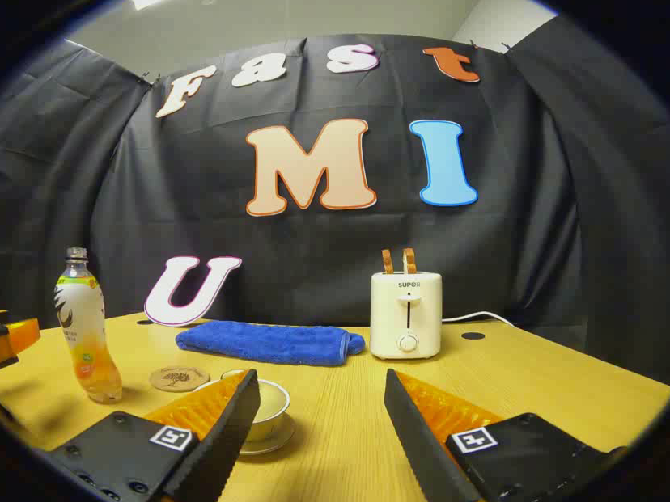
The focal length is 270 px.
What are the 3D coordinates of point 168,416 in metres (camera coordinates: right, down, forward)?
(-0.071, 0.079, 0.071)

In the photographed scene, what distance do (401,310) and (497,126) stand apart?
73.7cm

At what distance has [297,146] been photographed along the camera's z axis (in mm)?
729

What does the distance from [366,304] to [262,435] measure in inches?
22.80

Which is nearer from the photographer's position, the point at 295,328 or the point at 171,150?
the point at 295,328

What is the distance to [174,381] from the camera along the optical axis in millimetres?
277

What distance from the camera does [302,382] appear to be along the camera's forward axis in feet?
1.127

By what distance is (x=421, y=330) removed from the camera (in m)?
0.408

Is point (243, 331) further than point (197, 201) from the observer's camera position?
No

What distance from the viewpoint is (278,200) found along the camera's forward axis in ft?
2.411

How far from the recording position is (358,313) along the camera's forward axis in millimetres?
727

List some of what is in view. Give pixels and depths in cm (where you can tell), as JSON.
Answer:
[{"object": "toaster", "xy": [407, 314], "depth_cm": 41.6}, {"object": "counter", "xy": [540, 385]}]

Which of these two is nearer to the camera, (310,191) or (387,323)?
(387,323)

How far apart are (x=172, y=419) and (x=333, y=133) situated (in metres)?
0.816

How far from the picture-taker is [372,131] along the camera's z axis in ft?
2.321

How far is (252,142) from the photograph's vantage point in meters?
0.749

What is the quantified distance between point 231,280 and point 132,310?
0.488m

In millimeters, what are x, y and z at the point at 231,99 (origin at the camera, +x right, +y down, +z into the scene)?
(-391, -668, 773)
